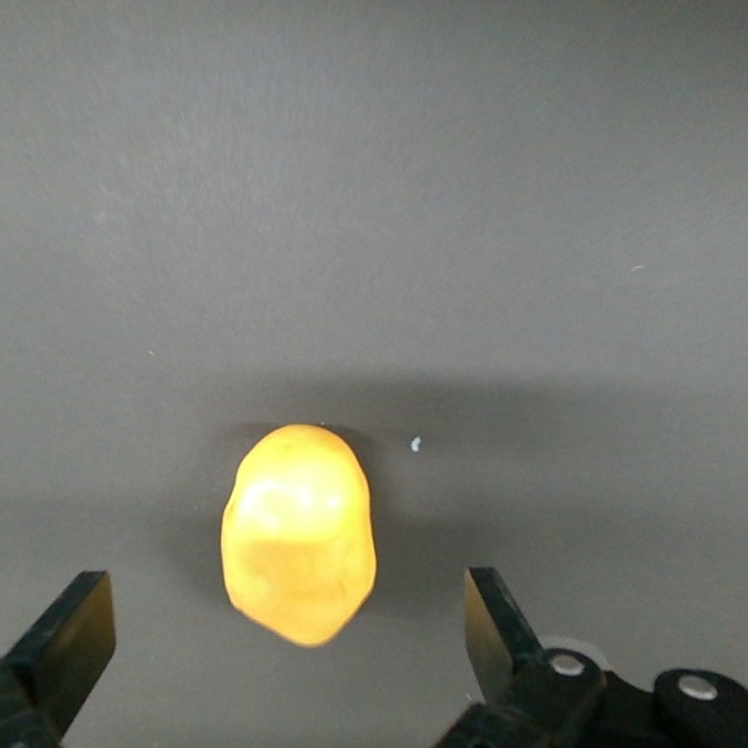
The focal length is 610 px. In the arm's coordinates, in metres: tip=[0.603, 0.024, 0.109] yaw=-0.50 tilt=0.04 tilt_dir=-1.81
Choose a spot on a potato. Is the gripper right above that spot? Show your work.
Potato: at (298, 530)
Where the gripper would land: (299, 522)
Offset right in the image ≈ -0.001 m
Offset up in the image ≈ -0.003 m
Image right, in the arm's axes = (cos(yaw), sin(yaw)) = (cos(-0.50), sin(-0.50)) = (0.878, -0.479)
Image up, in the arm's axes = (-sin(yaw), cos(yaw)) = (0.479, 0.878)
Move = offset right × image right + offset up × image up = -0.001 × (0.878, -0.479) + (-0.003) × (0.479, 0.878) = (-0.002, -0.002) m
Goal = tip + move = (0.603, 0.024) + (-0.002, -0.002) = (0.601, 0.022) m
Distance to move = √((-0.002)² + (-0.002)²) = 0.003 m
Lined up (within 0.02 m)? 0.003 < 0.02, so yes
